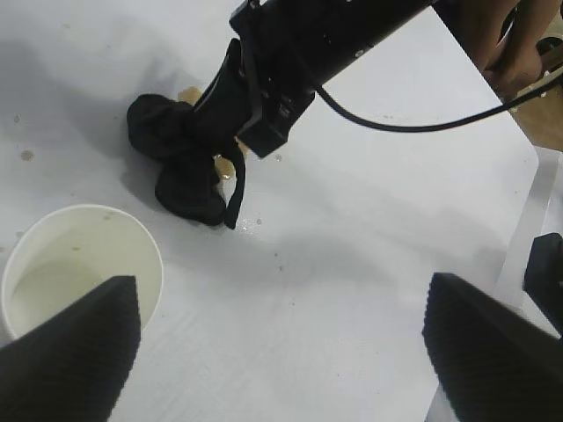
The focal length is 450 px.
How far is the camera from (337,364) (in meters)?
0.377

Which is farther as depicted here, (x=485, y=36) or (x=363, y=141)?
(x=485, y=36)

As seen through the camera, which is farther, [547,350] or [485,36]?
[485,36]

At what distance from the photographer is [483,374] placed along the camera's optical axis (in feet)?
0.307

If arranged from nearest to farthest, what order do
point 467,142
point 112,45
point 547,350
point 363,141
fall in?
point 547,350
point 112,45
point 363,141
point 467,142

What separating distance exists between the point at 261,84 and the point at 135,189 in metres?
0.126

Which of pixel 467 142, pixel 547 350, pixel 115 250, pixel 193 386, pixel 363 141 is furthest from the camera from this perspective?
pixel 467 142

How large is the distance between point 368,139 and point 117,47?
0.889 ft

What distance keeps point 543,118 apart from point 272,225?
2757 millimetres

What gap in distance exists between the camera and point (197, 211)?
33.7cm

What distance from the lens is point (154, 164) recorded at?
0.343 m

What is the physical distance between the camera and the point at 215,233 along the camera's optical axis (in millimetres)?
354

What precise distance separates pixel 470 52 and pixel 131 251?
2.963 feet

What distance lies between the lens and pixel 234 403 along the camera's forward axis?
316 millimetres

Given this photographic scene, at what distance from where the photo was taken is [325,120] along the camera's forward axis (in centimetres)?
47.2

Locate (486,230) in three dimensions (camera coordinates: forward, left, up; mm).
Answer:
(581, -257, -43)

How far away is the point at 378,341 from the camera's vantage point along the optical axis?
1.352 ft

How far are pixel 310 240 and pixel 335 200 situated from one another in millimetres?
57

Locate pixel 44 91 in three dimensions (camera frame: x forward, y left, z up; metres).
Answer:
(0.315, 0.167, 0.073)

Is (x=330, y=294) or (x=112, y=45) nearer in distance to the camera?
(x=112, y=45)

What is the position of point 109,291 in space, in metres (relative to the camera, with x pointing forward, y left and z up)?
(0.105, 0.041, -0.022)

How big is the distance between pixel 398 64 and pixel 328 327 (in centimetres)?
36.3

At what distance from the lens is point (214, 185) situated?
353 mm
